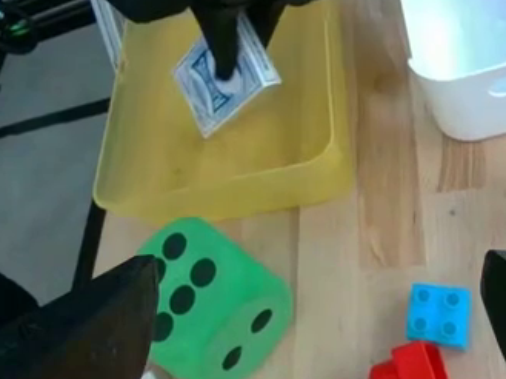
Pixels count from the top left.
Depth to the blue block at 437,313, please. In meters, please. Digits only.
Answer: 0.281
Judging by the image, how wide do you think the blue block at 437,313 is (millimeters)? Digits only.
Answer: 34
